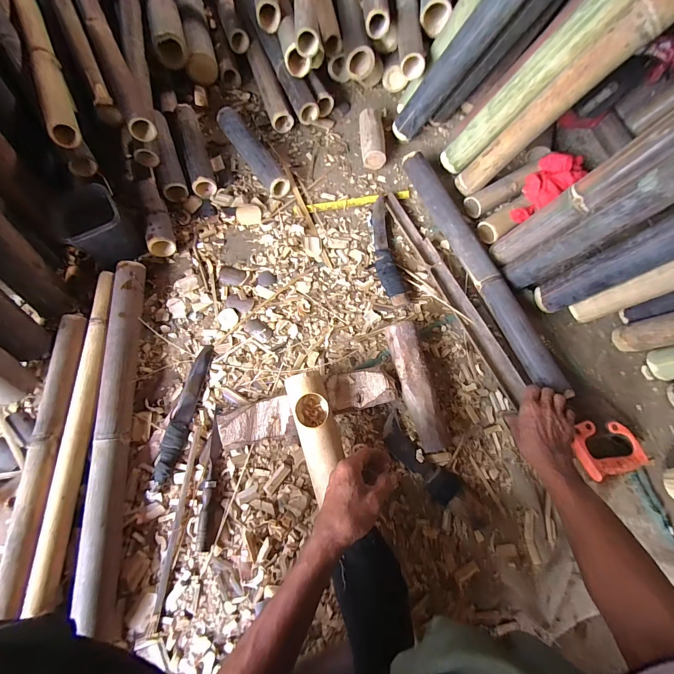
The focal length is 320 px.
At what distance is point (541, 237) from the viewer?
2.107 feet

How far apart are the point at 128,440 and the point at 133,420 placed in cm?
3.8

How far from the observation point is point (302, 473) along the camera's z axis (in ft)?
1.95

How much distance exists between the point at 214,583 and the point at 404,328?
557mm

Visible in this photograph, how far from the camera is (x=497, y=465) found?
0.62 meters

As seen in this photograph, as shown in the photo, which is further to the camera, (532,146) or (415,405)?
(532,146)

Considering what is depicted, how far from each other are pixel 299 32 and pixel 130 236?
0.54 meters

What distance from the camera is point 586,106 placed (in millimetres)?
752

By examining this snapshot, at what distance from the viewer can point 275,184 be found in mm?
748

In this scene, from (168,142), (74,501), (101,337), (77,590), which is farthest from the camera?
(168,142)

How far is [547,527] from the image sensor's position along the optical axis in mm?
576

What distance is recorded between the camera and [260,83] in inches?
32.86

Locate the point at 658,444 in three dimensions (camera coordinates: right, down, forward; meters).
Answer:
(0.641, 0.214, 0.636)

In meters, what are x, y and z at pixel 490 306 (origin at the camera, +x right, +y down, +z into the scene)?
(0.330, -0.065, 0.686)

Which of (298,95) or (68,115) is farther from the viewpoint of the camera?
(298,95)

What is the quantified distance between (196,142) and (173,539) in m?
0.84

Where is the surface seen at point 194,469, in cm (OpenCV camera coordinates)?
(-25.9, 24.0, 57.9)

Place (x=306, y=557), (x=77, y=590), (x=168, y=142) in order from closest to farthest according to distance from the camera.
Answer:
(x=306, y=557) → (x=77, y=590) → (x=168, y=142)

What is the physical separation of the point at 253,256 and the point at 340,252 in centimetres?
20.3

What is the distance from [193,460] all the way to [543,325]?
776 millimetres

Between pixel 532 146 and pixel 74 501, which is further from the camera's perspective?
pixel 532 146

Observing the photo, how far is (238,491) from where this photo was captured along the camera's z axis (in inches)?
22.73

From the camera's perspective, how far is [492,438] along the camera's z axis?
24.87 inches
